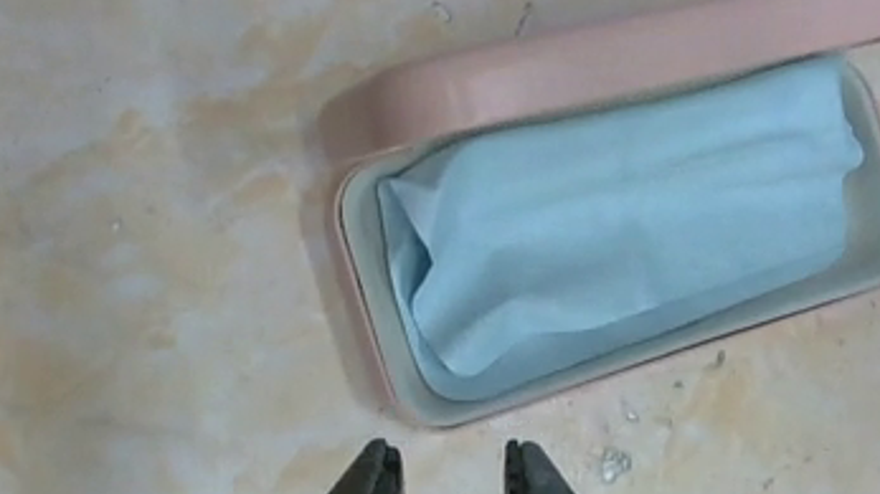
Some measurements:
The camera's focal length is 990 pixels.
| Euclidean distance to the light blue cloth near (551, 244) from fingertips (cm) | 12 |
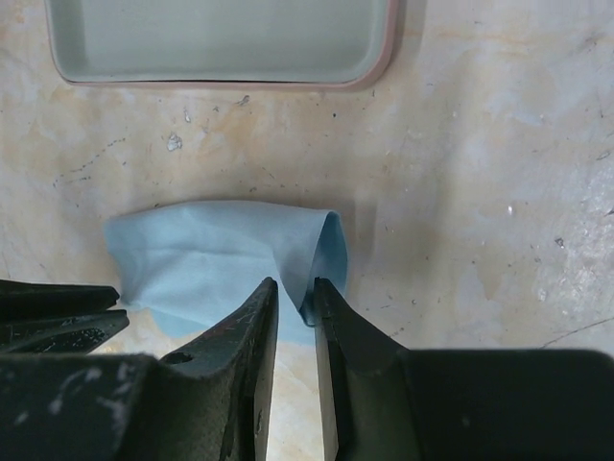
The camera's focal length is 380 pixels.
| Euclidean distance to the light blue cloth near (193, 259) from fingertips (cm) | 6 |
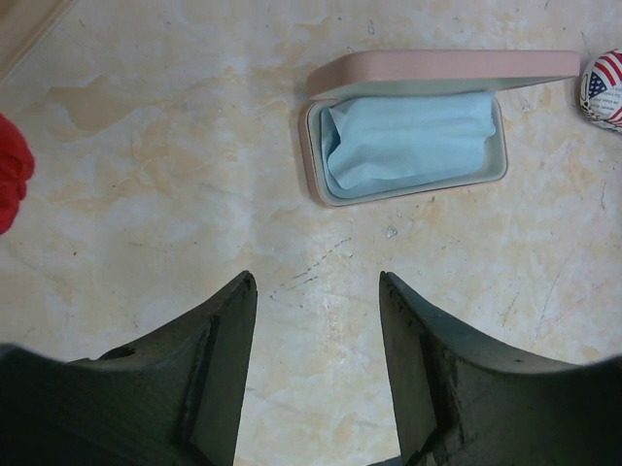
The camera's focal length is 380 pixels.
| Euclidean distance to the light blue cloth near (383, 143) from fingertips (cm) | 15 |
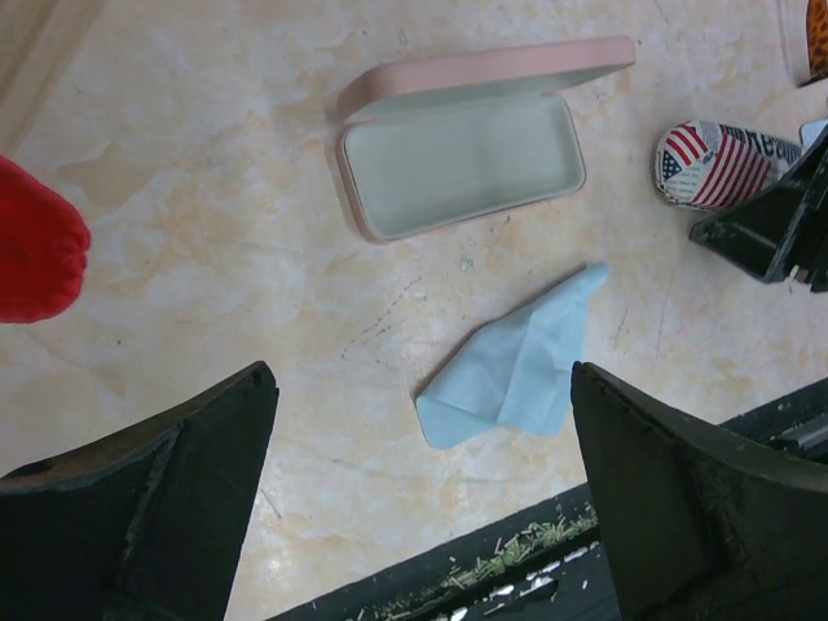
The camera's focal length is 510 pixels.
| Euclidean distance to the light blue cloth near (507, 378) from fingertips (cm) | 17 |
